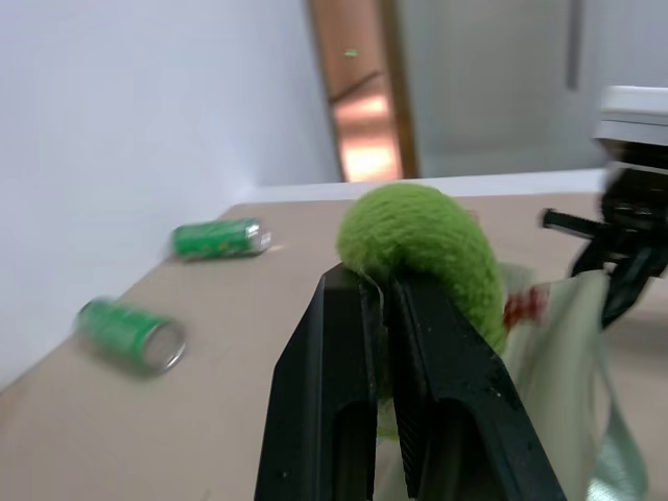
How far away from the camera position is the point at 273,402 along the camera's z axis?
6.2cm

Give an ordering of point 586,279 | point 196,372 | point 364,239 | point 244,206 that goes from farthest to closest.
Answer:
1. point 244,206
2. point 196,372
3. point 586,279
4. point 364,239

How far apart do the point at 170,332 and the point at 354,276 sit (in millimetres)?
413

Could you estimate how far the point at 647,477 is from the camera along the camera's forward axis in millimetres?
247

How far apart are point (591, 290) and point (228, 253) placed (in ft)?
1.700

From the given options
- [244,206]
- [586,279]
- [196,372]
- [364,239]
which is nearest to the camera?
[364,239]

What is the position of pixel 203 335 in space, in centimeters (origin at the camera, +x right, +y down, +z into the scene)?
(-15.6, 9.8, 48.2)

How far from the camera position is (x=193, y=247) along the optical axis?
2.062 ft

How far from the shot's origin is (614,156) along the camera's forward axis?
221mm

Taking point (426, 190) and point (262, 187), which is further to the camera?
point (262, 187)

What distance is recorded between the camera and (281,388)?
63 millimetres

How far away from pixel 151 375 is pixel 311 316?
436mm

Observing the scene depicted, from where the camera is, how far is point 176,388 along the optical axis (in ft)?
1.368

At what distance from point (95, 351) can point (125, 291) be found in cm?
13.5

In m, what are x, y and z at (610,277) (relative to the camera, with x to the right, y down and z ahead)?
(0.146, 0.013, 0.220)

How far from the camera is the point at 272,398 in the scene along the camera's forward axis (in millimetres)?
62

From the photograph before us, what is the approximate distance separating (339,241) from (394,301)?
0.021 m

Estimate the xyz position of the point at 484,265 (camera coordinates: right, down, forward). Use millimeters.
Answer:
(31, 3, 87)

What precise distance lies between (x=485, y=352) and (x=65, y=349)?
0.599m

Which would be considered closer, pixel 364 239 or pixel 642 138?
pixel 364 239

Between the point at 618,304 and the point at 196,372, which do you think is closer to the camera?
the point at 618,304

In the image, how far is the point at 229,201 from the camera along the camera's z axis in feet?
2.731

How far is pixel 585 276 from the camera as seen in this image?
197 millimetres
